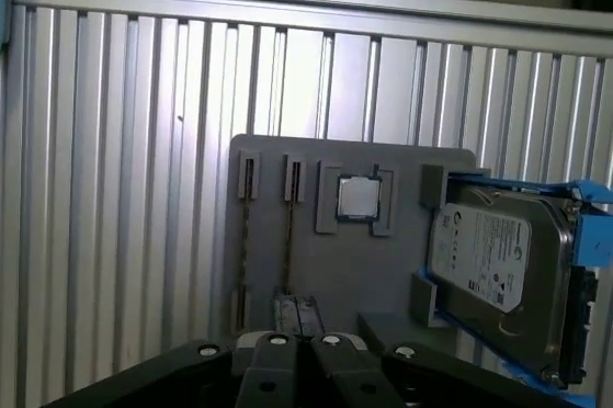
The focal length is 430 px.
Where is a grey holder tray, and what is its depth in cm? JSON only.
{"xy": [350, 272], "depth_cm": 36.5}
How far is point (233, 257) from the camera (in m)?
0.36
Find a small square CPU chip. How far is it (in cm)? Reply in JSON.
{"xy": [356, 197], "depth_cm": 34.8}
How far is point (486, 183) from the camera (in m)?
0.29
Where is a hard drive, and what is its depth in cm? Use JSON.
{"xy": [499, 261], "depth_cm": 27.0}
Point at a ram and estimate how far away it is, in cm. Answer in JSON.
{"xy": [291, 241], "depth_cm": 35.6}
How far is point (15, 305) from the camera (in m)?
0.36
